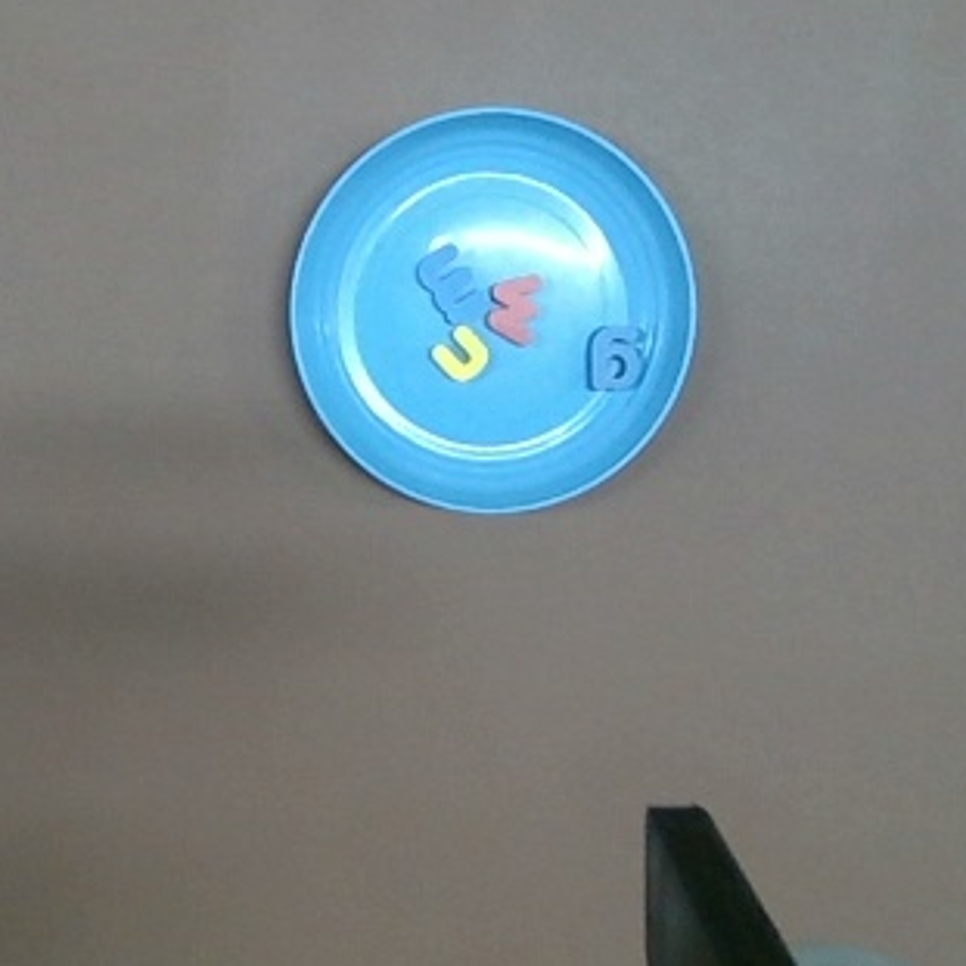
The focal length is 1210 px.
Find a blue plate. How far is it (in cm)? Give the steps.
Location: (495, 290)
Opposite edges: (290, 310), (697, 310)
Apparent size = 697 - 290 = 407 px
True size: about 19.8 cm
Depth = focal length * true size / apparent size = 1210 * 19.8 / 407 = 58.9 cm
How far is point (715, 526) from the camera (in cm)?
61.6
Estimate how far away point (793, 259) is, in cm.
60.3
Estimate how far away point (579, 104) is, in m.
0.60
